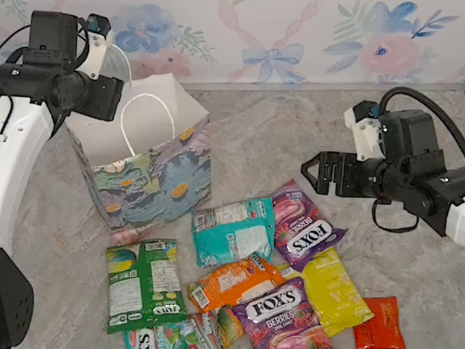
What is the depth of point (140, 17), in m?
1.120
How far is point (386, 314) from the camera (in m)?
0.874
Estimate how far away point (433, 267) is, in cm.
94.5
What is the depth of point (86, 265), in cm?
94.5
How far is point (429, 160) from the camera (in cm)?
65.8
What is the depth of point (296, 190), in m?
1.021
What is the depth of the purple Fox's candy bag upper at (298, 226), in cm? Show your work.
Real size ≈ 13.8 cm
Edge pixels: (271, 200), (324, 253)
Size in pixels = √((324 - 271)² + (253 - 200)²) = 75 px
Focal length ≈ 510 px
Depth = focal length × real size / size in pixels = 510 × 13.8 / 75 = 93.8 cm
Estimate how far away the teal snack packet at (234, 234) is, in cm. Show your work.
Real size ≈ 11.7 cm
Edge pixels: (230, 203), (237, 264)
Size in pixels = √((237 - 230)² + (264 - 203)²) = 61 px
Depth = focal length × real size / size in pixels = 510 × 11.7 / 61 = 97.8 cm
